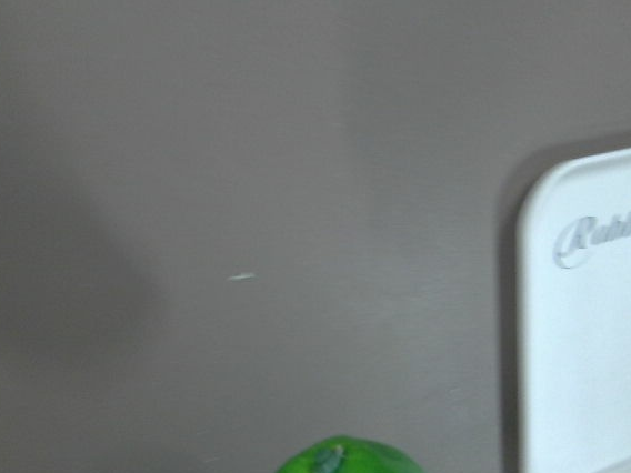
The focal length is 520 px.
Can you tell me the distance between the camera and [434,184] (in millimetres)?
253

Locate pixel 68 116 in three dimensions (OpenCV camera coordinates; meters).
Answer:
(-0.093, -0.045, 0.196)

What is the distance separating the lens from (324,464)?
4.90 inches

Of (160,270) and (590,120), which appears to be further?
(590,120)

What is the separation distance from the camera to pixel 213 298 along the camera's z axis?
22.8cm

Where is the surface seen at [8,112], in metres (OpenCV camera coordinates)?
(-0.112, -0.045, 0.190)

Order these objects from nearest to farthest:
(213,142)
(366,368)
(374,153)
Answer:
(213,142), (374,153), (366,368)

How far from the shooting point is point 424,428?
280 millimetres

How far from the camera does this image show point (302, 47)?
220mm

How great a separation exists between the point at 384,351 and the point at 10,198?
7.08 inches

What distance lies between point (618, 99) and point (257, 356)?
234mm

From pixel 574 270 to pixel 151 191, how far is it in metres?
0.230

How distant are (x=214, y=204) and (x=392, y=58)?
0.337 feet

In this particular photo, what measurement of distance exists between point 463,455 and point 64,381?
216mm

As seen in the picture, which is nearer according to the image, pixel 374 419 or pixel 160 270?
pixel 160 270

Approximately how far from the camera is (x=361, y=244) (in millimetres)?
247

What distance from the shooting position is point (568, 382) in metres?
0.306

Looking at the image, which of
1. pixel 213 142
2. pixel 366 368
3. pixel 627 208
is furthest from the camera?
pixel 627 208

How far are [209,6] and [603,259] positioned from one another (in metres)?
0.249

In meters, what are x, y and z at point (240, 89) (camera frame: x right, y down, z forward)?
(-0.031, -0.061, 0.215)

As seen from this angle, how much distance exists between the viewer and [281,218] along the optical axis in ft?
0.759

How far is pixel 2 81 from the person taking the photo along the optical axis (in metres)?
0.187

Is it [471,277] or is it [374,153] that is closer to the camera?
[374,153]
